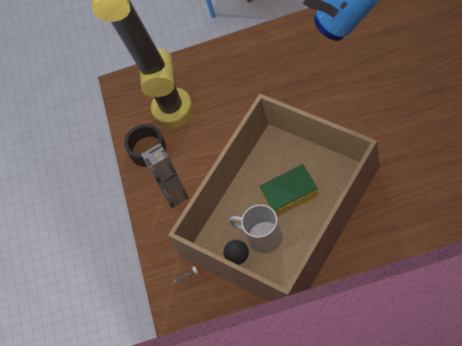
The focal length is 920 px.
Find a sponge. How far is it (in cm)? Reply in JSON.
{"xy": [289, 189], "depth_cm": 208.1}
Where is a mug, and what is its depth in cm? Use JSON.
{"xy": [260, 228], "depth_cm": 208.6}
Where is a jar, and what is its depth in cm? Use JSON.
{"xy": [343, 17], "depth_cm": 197.5}
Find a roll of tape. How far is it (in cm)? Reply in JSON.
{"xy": [137, 136], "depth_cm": 225.3}
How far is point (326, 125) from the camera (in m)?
2.05
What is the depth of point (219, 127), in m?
2.24
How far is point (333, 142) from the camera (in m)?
2.11
